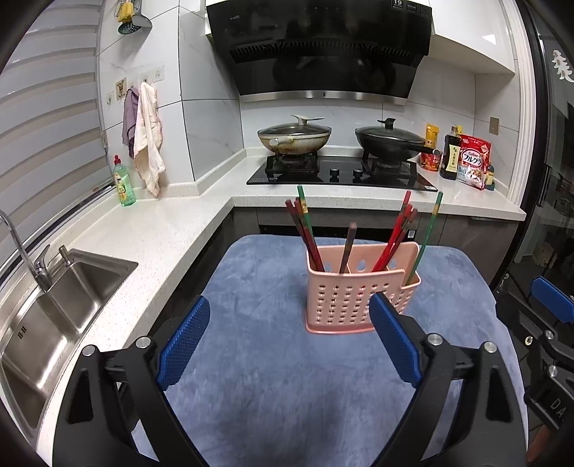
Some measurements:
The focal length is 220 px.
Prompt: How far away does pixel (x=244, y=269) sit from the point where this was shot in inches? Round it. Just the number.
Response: 20

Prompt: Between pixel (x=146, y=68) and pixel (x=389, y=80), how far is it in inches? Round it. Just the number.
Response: 42

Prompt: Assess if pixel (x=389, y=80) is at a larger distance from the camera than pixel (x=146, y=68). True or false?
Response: true

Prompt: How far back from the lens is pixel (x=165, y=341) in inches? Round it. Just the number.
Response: 3

